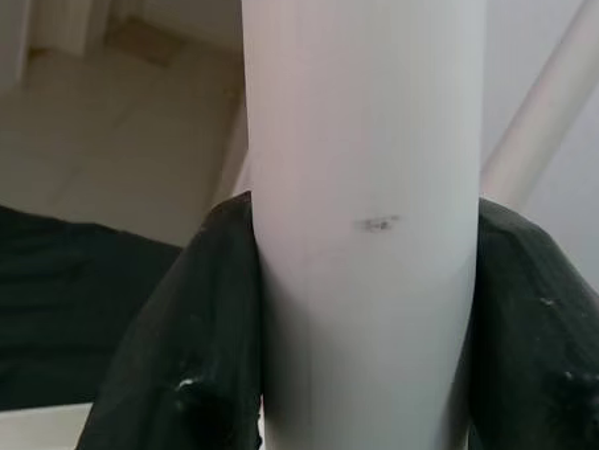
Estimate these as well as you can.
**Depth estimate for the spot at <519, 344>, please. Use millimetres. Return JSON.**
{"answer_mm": 61}

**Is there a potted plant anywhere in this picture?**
No, there isn't one.

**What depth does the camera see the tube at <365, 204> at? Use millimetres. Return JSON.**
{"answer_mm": 64}

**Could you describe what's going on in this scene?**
A smooth white cylinder fills the middle of the view, with dark gripper fingers on either side of it. Behind it are a beige floor on the left and a pale surface with a slanted white bar on the right. Some dark material also shows at the left edge.

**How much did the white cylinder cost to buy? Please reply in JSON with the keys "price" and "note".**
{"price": null, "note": "The photo can't show what it cost."}

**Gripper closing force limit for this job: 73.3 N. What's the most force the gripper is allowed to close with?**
73.3 N

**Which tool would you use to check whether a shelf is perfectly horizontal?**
A spirit level.

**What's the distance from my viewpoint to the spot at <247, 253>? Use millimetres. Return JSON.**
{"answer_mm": 72}

